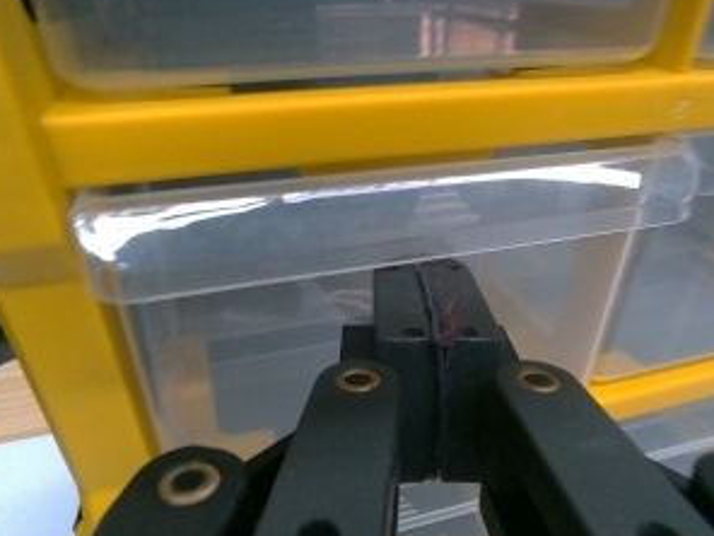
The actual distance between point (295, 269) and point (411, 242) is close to 1.9 centimeters.
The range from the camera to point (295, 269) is 8.0 centimeters.
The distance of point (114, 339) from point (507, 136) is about 8.4 centimeters.
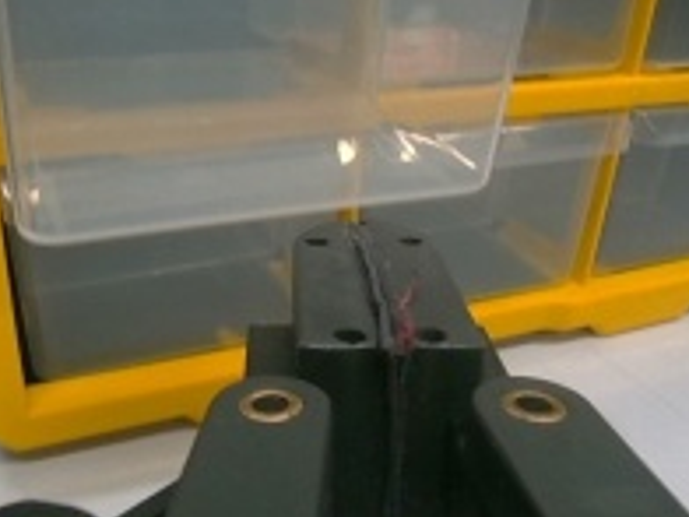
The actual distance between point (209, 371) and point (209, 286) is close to 3.1 centimeters.
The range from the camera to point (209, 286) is 27.5 centimeters.
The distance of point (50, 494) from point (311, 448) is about 20.9 centimeters.
